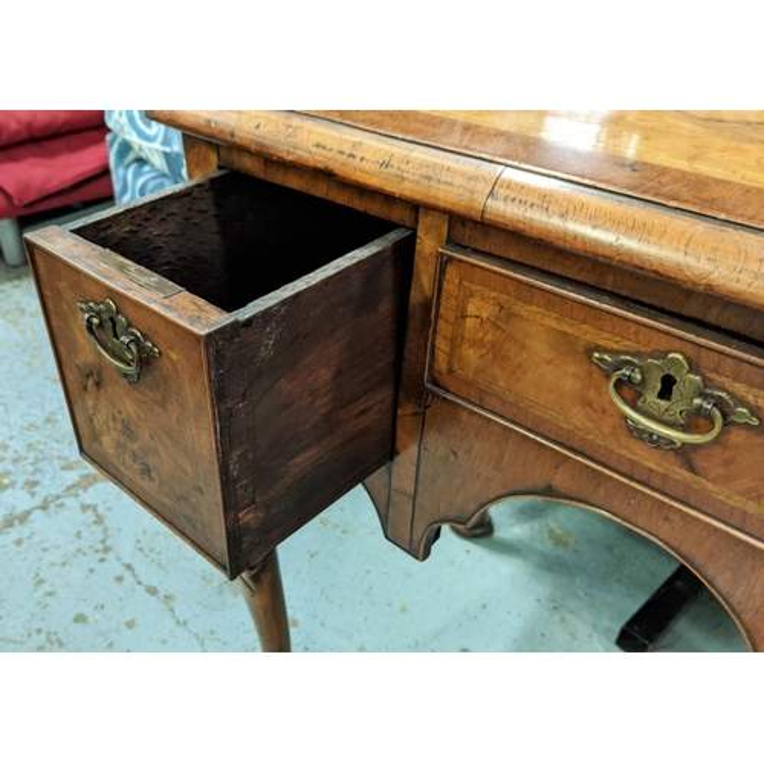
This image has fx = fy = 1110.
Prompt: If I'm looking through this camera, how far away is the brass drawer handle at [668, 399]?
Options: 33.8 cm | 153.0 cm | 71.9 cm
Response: 71.9 cm

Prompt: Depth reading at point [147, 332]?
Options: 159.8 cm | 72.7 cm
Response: 72.7 cm

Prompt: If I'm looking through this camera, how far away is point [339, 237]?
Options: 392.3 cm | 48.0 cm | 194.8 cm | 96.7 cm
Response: 96.7 cm

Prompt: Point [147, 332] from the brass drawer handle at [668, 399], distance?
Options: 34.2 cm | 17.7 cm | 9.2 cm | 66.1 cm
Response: 34.2 cm

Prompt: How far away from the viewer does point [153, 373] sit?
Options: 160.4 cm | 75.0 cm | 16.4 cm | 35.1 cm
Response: 75.0 cm

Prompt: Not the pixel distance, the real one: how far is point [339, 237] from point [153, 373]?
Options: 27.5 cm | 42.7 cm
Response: 27.5 cm

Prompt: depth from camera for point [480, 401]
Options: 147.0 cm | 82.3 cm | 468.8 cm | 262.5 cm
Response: 82.3 cm

